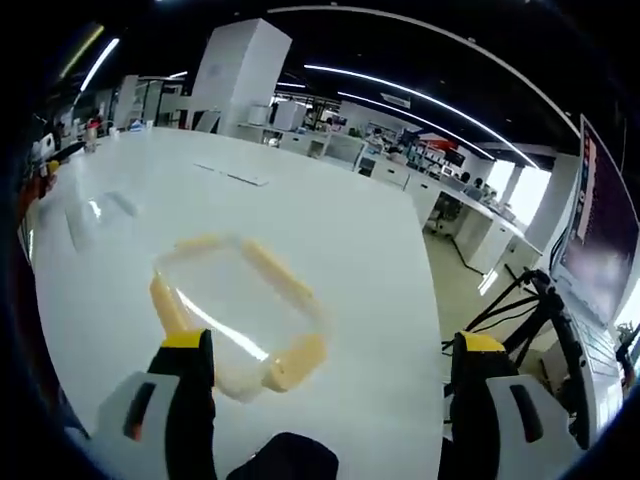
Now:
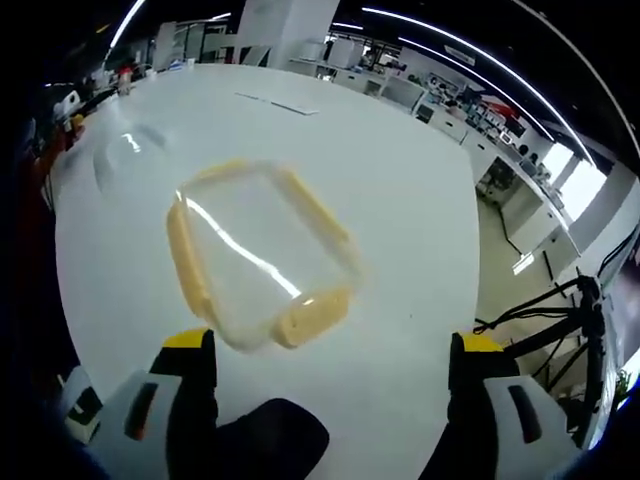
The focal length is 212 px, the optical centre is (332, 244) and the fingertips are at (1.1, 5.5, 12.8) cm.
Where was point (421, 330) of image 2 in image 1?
[393, 361]
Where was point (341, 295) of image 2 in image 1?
[317, 342]
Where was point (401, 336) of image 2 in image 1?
[378, 369]
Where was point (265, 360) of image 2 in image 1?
[261, 405]
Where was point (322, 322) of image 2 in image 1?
[306, 366]
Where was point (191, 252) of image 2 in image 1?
[181, 320]
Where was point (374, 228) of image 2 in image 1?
[333, 283]
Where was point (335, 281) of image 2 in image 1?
[308, 333]
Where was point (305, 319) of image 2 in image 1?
[290, 365]
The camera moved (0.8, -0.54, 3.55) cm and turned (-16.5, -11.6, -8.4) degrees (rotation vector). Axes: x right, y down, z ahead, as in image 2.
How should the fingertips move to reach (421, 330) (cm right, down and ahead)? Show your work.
Same point in image 1: (393, 361)
Lens distortion: too large to triangulate
Estimated depth ≈ 18.6 cm
Right of the camera ≈ 8.9 cm
Down from the camera ≈ 8.7 cm
From the fingertips = (right, down, depth) - fingertips = (8.9, 8.7, 18.6) - (1.1, 5.5, 12.8) = (7.8, 3.2, 5.8) cm
Is that point where the fingertips would close? no
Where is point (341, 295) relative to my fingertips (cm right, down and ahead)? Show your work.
Same point in image 1: (317, 342)
Lens distortion: too large to triangulate
Estimated depth ≈ 18.2 cm
Right of the camera = (x - centre x) * depth / focal length = (341 - 332) * 18.2 / 212 = 0.8 cm
Down from the camera = (y - centre y) * depth / focal length = (295 - 244) * 18.2 / 212 = 4.4 cm
From the fingertips = (right, down, depth) - fingertips = (0.8, 4.4, 18.2) - (1.1, 5.5, 12.8) = (-0.3, -1.1, 5.4) cm
Is that point where the fingertips would close? no
